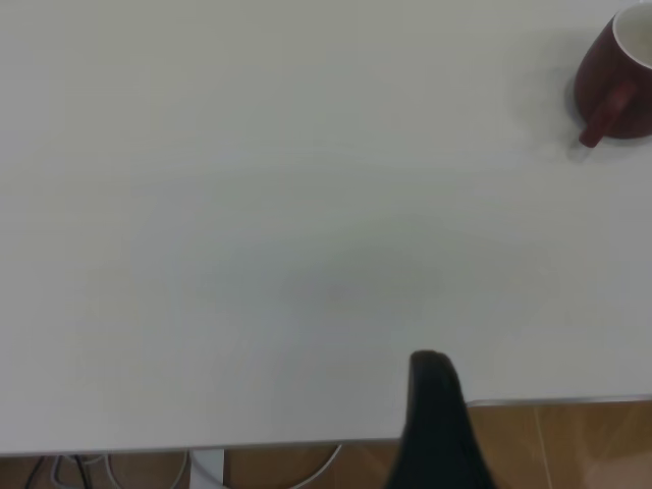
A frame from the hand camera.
Find the red cup. Give the pixel, then the depth in cm. It may not be in the frame, in which case answer "NOT_FOUND".
Answer:
(616, 83), 49.8 cm
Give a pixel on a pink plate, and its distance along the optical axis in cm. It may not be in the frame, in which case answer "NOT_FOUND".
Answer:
NOT_FOUND
